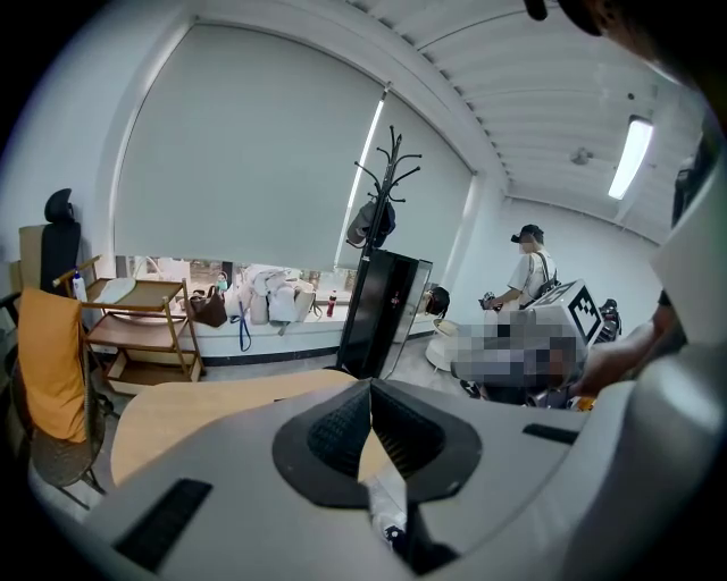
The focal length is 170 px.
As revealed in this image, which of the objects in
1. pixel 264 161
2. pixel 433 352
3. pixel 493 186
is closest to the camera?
pixel 264 161

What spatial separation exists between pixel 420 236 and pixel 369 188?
0.833m

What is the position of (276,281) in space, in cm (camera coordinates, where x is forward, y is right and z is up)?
(113.0, -63.9, 7.4)

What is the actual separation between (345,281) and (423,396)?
1.771 m

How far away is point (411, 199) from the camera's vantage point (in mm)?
1595

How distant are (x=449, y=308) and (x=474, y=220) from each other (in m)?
1.341

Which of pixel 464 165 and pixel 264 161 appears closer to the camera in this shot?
pixel 264 161

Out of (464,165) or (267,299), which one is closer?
(267,299)

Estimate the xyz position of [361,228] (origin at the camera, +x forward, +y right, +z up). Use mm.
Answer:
(973, -30, 377)

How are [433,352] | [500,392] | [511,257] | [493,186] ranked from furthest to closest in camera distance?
[511,257]
[493,186]
[433,352]
[500,392]

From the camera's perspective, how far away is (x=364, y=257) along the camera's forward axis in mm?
1005

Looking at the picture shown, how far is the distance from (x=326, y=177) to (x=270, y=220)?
1.723 feet

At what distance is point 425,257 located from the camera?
2056mm

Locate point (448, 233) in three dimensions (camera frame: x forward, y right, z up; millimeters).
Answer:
(2152, 1112, 814)

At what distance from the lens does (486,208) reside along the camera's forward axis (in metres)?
2.140

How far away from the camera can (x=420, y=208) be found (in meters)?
1.705

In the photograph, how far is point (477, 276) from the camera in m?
2.590

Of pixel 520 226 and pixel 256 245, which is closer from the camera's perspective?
pixel 256 245

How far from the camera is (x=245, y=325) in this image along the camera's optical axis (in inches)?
40.18

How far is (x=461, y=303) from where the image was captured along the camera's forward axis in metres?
2.538

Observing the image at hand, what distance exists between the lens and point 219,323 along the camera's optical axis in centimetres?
90.7

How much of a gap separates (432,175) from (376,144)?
76.5 cm

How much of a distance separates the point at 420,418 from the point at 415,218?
6.315ft
